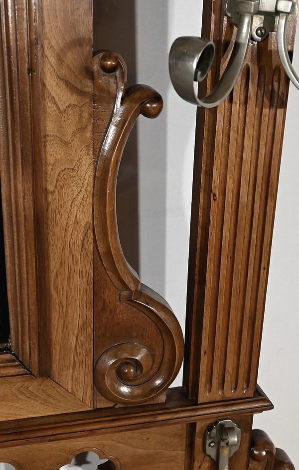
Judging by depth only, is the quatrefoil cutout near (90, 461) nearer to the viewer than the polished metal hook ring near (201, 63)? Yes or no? No
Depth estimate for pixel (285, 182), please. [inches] 34.7in
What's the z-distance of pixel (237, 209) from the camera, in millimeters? 738mm
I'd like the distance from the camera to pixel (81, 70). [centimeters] 67.3cm
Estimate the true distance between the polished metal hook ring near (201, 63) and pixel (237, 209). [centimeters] 16.8cm
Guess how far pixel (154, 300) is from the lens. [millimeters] 756mm
